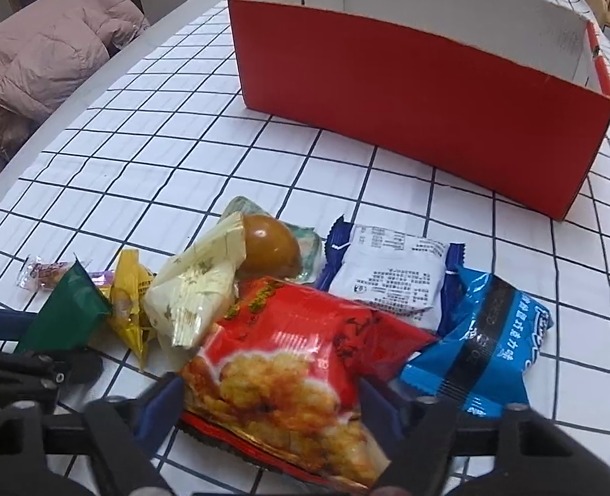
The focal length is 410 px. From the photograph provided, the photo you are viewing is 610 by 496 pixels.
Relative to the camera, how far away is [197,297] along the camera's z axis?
6.41 inches

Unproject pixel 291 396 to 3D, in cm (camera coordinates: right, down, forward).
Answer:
(-0.4, 5.1, 13.4)

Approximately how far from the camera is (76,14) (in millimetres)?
838

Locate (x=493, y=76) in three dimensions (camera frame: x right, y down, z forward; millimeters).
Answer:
(114, -105, 213)

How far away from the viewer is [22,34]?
77.5 centimetres

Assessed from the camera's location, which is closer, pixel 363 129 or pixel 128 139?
pixel 363 129

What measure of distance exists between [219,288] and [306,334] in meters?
0.044

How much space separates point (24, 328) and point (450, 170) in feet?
1.018

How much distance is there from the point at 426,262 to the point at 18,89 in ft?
3.342

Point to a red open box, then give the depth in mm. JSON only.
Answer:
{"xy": [418, 104], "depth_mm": 263}

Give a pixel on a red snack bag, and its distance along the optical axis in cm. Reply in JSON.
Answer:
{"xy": [292, 368], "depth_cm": 13.9}

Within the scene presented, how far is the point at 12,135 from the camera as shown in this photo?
863 millimetres

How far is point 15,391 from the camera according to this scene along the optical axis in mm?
113

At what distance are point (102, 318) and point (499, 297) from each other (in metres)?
0.202

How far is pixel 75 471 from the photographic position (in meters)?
0.157

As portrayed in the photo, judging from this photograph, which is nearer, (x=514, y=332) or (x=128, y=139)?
(x=514, y=332)

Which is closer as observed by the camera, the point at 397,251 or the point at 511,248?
the point at 397,251

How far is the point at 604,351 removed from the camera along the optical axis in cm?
20.0

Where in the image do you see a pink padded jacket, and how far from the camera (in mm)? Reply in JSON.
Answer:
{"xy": [46, 61], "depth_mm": 768}

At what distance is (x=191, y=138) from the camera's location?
0.334 metres
